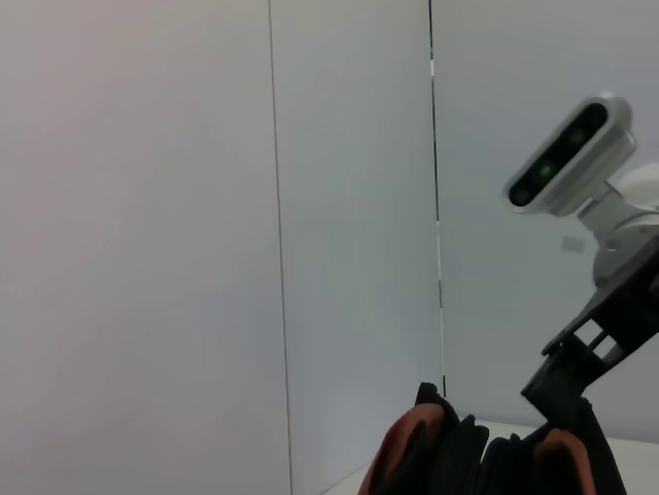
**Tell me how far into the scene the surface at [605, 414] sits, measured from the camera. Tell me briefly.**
87.4cm from the camera.

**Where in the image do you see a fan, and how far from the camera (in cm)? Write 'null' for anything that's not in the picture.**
null

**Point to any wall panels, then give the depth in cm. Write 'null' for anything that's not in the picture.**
[206, 206], 53.6cm

